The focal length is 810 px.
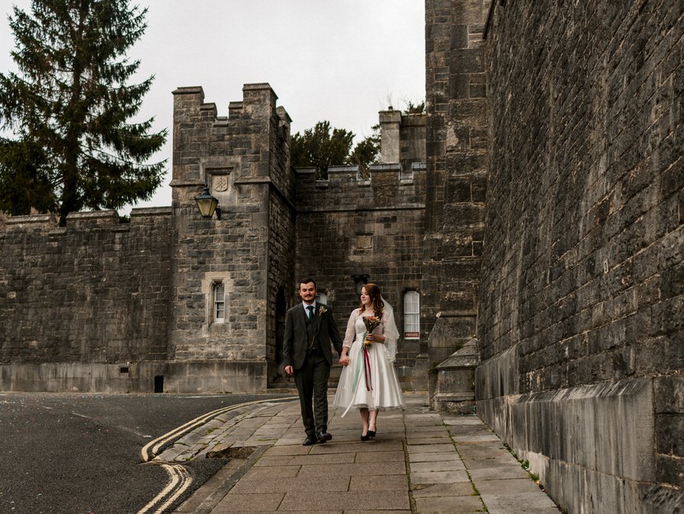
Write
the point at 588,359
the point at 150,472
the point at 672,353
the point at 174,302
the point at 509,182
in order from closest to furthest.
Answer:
the point at 672,353 → the point at 588,359 → the point at 150,472 → the point at 509,182 → the point at 174,302

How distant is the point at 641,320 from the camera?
156 inches

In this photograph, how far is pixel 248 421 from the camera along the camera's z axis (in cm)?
1073

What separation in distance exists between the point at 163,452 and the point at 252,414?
3.24 metres

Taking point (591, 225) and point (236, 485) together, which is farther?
point (236, 485)

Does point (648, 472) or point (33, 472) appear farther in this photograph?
point (33, 472)

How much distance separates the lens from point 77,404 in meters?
13.0

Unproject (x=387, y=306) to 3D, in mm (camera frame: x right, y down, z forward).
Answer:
(494, 536, 8787)

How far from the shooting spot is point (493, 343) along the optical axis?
9547 mm

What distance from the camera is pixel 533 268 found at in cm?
686

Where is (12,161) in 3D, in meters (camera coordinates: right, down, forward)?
(-11.41, -3.31, 28.05)

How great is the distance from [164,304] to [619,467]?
19.0 meters

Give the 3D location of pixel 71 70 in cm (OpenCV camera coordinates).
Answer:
(-983, -676, 2936)

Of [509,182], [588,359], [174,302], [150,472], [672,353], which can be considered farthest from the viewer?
[174,302]

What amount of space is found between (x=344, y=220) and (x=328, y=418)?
1375cm

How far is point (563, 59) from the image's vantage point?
237 inches

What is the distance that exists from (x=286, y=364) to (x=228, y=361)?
12.1 meters

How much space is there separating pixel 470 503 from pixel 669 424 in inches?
88.0

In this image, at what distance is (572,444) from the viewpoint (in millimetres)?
4873

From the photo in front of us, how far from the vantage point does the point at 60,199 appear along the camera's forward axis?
29.0 metres

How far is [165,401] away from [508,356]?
8.27 metres

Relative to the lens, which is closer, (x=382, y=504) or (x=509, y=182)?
(x=382, y=504)

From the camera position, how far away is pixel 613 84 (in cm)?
464
